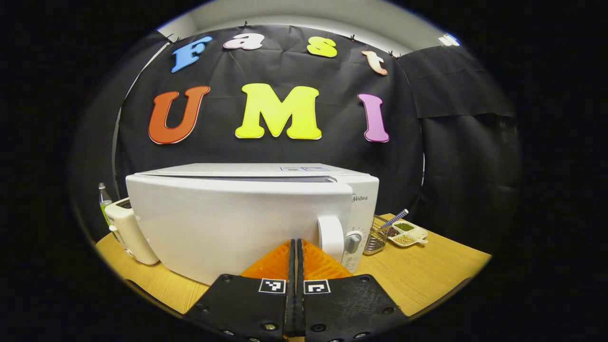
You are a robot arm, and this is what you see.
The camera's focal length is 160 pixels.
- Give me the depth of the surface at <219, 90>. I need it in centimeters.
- 51.4 cm
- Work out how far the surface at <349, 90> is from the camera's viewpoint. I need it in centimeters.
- 67.7 cm
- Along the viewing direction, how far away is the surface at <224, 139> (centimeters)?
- 55.2 cm
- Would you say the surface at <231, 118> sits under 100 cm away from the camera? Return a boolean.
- true
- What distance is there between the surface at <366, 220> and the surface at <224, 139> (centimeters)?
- 59.2 cm
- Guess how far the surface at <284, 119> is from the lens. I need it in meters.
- 0.615 m
